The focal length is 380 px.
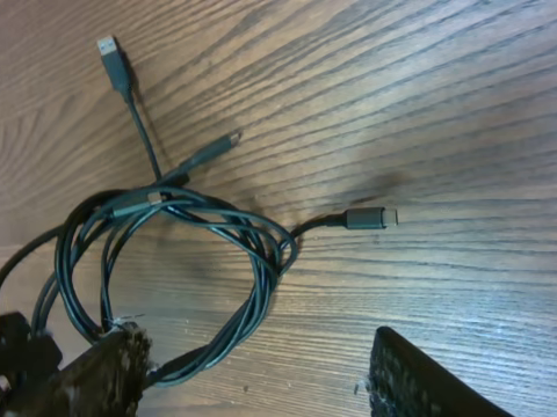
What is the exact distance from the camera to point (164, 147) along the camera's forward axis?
269mm

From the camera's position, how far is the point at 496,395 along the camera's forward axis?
0.213 metres

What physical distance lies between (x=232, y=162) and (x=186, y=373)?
0.141m

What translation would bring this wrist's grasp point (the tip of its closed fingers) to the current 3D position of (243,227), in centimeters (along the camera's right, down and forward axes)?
(-1.7, -2.3, 12.5)

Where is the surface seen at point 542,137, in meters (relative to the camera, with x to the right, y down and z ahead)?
(0.116, -0.031, 0.168)

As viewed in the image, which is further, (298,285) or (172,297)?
(172,297)

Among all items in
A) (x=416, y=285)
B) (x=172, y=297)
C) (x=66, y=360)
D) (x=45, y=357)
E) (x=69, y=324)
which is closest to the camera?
(x=45, y=357)

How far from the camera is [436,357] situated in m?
0.222

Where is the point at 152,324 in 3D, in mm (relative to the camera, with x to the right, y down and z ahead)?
(-115, 107, 340)

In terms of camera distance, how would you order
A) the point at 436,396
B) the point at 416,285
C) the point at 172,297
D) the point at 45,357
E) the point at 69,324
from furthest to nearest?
the point at 69,324
the point at 172,297
the point at 416,285
the point at 45,357
the point at 436,396

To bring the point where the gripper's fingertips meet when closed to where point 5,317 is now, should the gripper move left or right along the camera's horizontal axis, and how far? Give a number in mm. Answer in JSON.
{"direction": "left", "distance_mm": 142}

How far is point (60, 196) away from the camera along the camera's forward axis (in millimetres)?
347

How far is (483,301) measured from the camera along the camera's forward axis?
201 mm

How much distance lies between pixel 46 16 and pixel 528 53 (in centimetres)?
32.4

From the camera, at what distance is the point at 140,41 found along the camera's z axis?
251 millimetres

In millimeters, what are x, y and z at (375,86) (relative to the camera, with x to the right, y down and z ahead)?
(49, -62, 193)

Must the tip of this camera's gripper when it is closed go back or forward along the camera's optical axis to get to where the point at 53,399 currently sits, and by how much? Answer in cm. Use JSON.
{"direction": "back", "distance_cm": 3.6}

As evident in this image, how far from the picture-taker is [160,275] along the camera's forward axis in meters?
0.314

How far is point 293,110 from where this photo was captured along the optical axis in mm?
217

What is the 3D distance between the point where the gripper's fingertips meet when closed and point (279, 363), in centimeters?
20.4

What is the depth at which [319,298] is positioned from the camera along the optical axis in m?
0.248

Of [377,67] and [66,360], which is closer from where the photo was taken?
[377,67]

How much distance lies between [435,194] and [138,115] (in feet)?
0.678

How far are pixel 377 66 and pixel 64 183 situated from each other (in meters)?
0.292

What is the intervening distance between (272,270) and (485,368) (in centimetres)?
13.1

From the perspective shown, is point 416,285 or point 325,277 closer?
point 416,285

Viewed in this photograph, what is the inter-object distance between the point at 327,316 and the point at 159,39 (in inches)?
8.41
